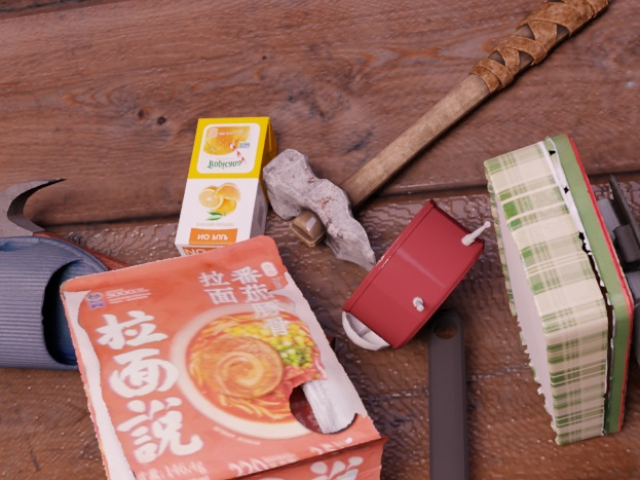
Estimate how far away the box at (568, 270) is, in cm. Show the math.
Opposite edges: (519, 148), (615, 432)
Actual span: about 17.7 cm
Apparent span = sqrt((615 - 519)^2 + (432 - 148)^2) = 300 px
Focal length: about 940 px
Distance = focal length * actual span / apparent span = 940 * 17.7 / 300 = 55.5 cm
